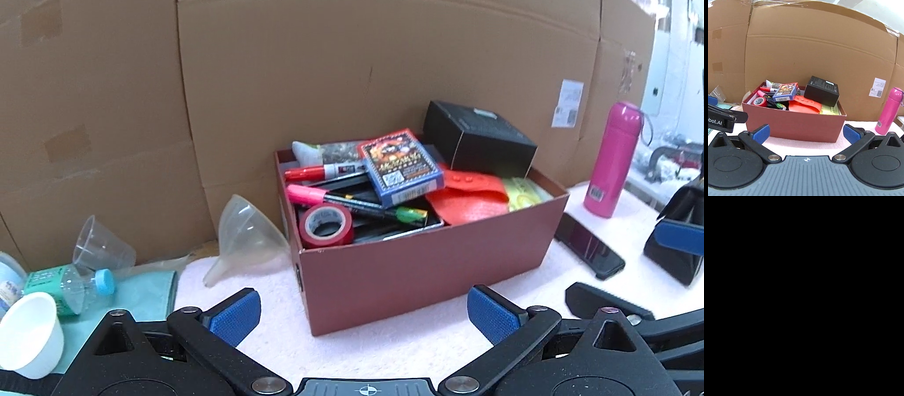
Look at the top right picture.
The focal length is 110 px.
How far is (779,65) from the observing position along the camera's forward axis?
44.6cm

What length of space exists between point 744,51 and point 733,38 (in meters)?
0.087

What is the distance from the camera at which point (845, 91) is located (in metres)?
0.495

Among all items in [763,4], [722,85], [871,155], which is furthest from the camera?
[722,85]

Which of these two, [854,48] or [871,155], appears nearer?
[871,155]

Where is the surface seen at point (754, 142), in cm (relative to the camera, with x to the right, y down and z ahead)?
(-3.7, 3.2, 7.3)

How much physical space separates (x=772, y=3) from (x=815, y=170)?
1.752ft

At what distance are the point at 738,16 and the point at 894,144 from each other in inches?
24.11

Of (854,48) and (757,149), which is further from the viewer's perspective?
(854,48)

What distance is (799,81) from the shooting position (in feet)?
1.553

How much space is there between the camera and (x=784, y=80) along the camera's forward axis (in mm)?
471

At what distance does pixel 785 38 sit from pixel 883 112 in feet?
1.728

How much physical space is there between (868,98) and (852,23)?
36.7 cm

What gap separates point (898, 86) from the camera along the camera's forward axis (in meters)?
0.494

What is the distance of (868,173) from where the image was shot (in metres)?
0.040

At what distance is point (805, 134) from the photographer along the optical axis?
335 mm

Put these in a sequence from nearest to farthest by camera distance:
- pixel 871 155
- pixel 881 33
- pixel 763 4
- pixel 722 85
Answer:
pixel 871 155, pixel 763 4, pixel 881 33, pixel 722 85

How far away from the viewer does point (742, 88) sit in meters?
0.475

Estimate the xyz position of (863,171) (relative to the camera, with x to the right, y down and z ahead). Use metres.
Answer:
(0.028, 0.036, 0.042)

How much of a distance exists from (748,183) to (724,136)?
53 millimetres

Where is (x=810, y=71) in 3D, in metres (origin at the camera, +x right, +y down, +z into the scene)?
(0.019, -0.108, 0.460)

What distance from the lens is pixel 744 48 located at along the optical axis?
1.330ft
